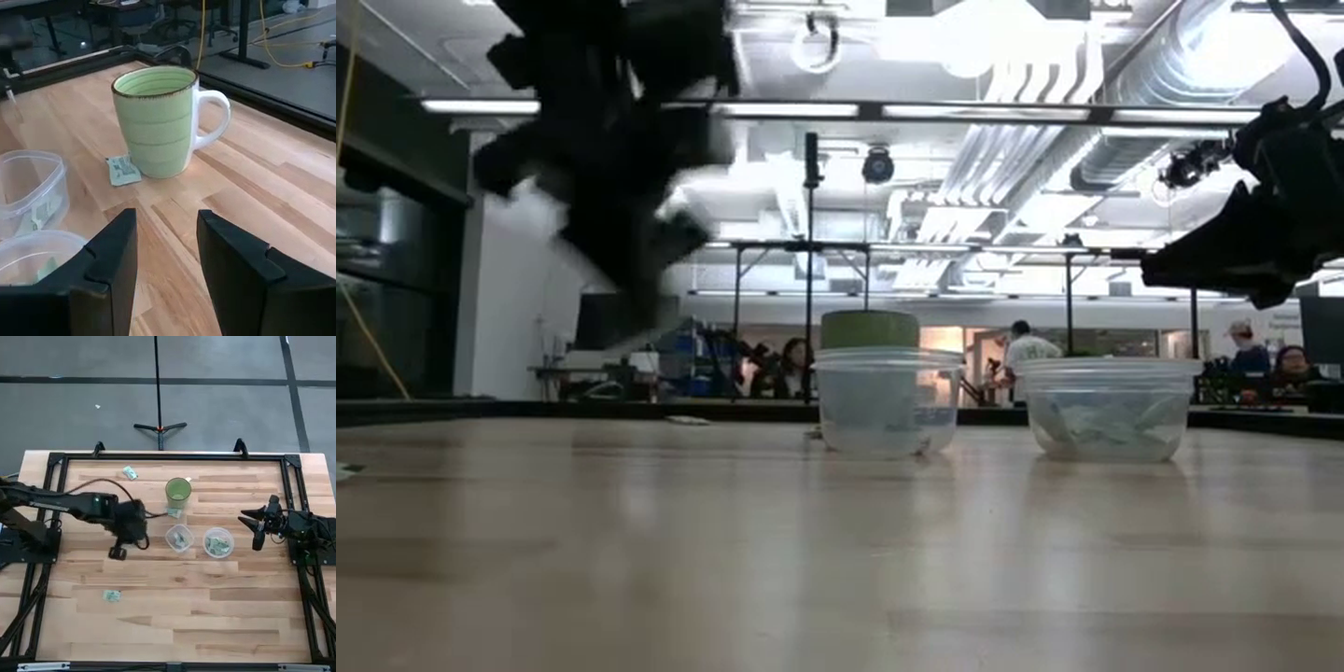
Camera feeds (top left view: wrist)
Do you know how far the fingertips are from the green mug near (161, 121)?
That's about 0.188 meters.

